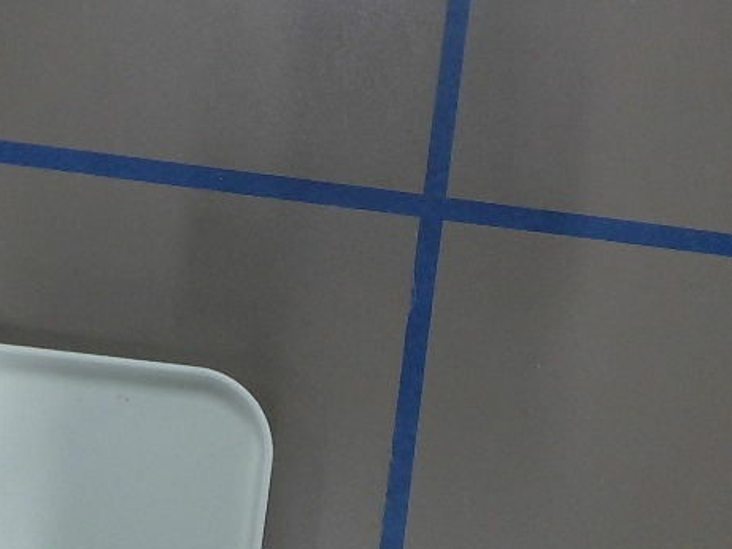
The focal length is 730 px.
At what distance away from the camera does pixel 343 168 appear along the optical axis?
0.319 meters

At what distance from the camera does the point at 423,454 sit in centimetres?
31.5

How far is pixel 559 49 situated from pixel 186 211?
0.589ft

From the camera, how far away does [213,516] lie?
1.002 feet

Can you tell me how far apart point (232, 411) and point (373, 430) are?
60 mm

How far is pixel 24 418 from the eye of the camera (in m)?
0.303

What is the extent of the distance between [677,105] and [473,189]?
9.9 cm

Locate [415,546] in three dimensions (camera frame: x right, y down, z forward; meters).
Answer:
(0.021, 0.115, 0.313)

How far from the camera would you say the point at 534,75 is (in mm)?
326

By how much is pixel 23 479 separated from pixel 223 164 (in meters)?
0.157

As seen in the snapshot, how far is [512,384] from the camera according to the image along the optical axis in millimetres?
319

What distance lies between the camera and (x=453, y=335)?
0.318m

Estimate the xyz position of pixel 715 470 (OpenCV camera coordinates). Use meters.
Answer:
(0.150, 0.084, 0.323)

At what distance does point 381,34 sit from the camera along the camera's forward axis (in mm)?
323

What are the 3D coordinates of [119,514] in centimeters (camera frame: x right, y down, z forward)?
(-10.3, 10.0, 30.3)

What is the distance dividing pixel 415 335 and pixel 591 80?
13.8cm

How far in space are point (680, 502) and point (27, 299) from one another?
0.293 meters

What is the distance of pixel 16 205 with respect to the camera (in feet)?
1.016
